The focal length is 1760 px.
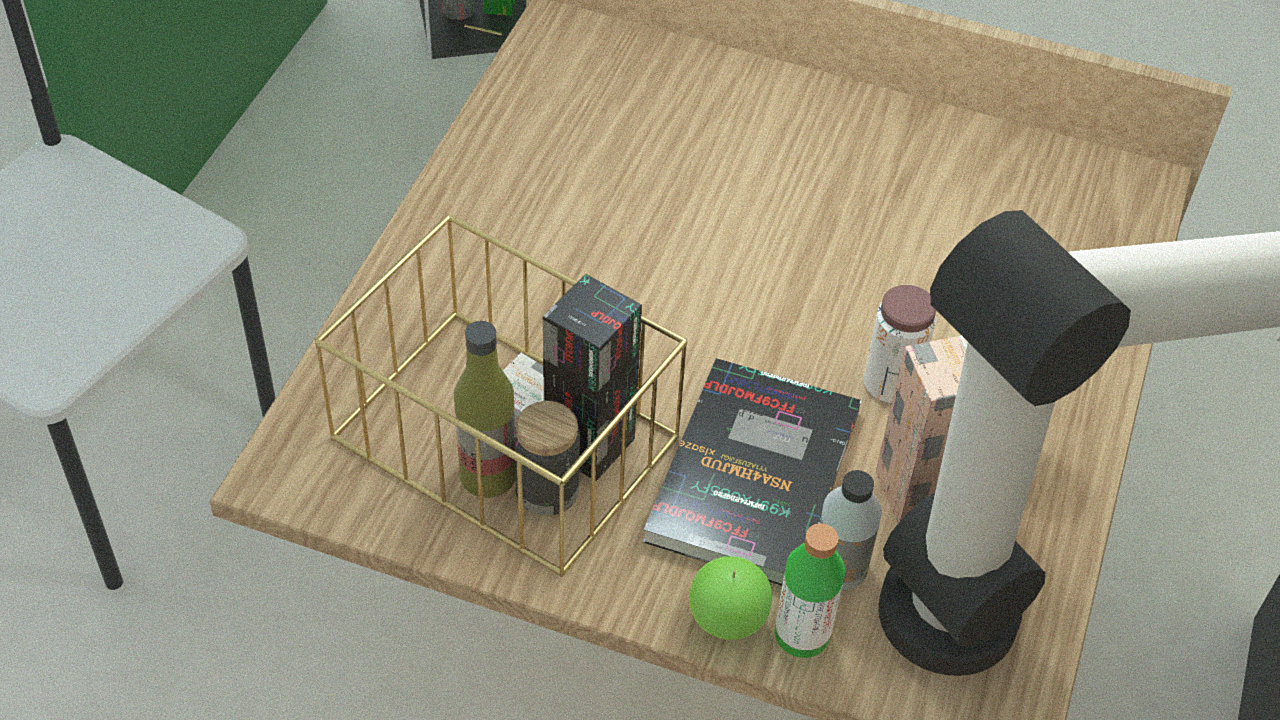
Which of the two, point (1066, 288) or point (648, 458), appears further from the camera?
point (648, 458)

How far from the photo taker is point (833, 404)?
1907 millimetres

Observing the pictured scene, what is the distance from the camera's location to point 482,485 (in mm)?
1760

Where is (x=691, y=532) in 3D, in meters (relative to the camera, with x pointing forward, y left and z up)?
(1.794, -0.052, -0.176)

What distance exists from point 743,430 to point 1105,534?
0.393 metres

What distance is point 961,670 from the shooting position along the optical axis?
1.713 metres

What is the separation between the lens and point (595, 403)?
5.772 feet

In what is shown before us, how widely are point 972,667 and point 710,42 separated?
969 mm

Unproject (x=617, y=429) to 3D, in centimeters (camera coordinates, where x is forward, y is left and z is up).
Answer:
(183.8, 2.3, -7.3)

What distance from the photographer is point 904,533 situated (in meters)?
1.681

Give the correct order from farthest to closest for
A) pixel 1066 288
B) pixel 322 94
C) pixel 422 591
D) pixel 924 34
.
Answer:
pixel 322 94, pixel 422 591, pixel 924 34, pixel 1066 288

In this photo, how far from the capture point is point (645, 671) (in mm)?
2730

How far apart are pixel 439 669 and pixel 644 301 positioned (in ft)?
3.077

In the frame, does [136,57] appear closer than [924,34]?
No

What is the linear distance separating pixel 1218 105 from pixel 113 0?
1787mm

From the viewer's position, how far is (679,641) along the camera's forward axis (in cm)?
174.0

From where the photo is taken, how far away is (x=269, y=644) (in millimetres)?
2737
